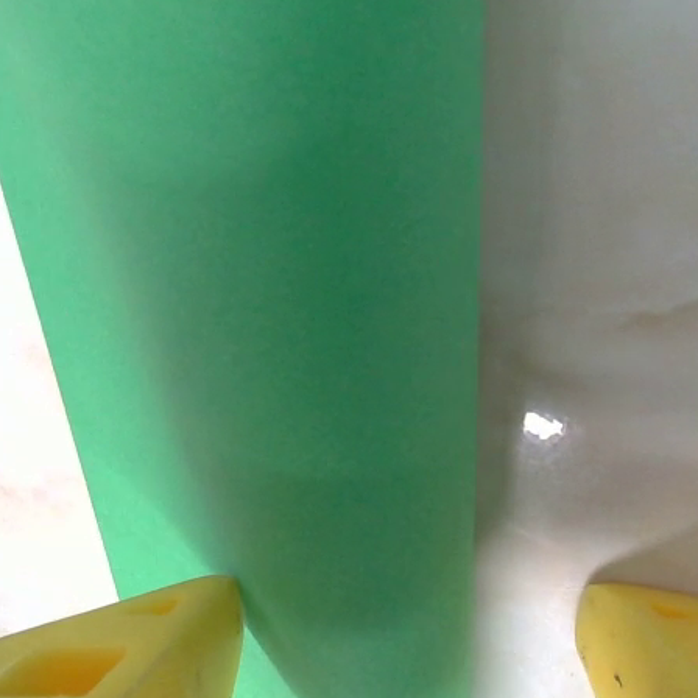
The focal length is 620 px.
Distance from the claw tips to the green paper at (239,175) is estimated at 0.066 m.
